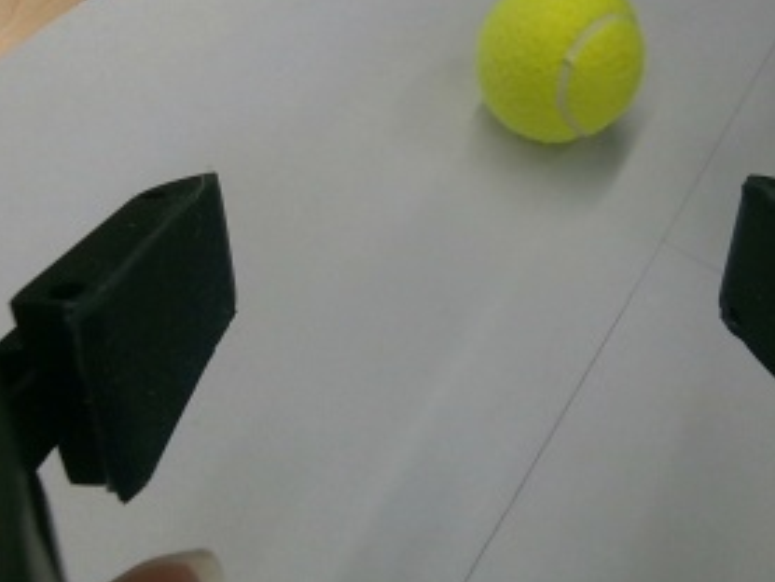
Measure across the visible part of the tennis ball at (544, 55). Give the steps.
True size ≈ 6.0 cm
Endpoints: (479, 55), (642, 55)
Size in pixels = 642 − 479 = 163 px
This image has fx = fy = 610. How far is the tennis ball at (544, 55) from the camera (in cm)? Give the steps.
Depth = focal length × true size / size in pixels = 610 × 6.0 / 163 = 22.5 cm
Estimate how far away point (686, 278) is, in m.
0.237
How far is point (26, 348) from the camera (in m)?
0.068
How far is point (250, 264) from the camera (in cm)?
23.3
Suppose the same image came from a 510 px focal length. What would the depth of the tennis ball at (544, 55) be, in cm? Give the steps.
Depth = focal length × true size / size in pixels = 510 × 6.0 / 163 = 18.8 cm
